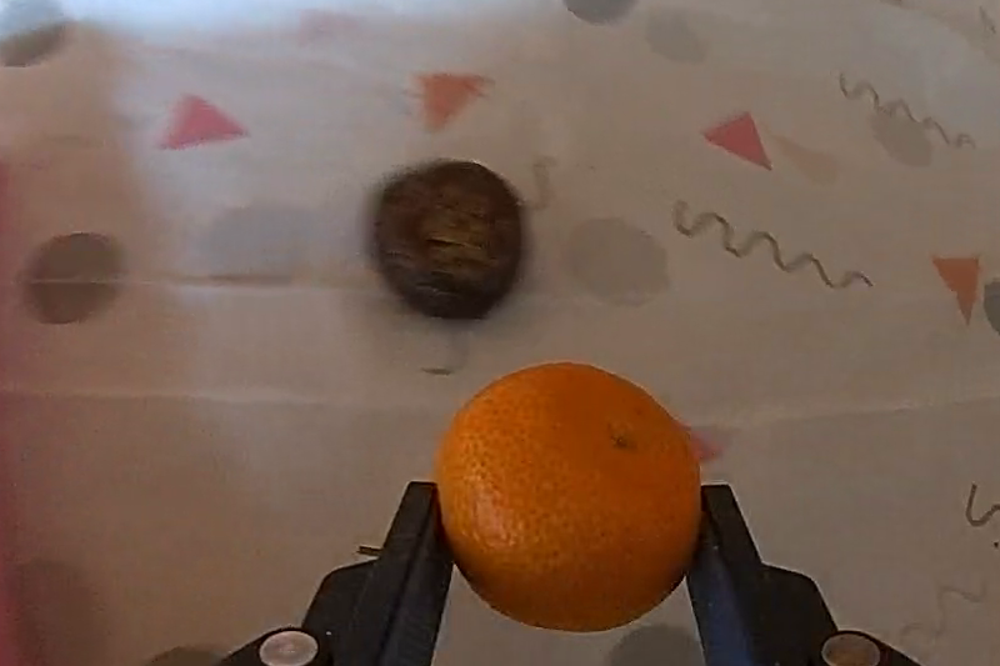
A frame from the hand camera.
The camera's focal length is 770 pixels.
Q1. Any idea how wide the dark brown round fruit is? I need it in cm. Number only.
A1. 4.1

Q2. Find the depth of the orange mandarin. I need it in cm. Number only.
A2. 9.9

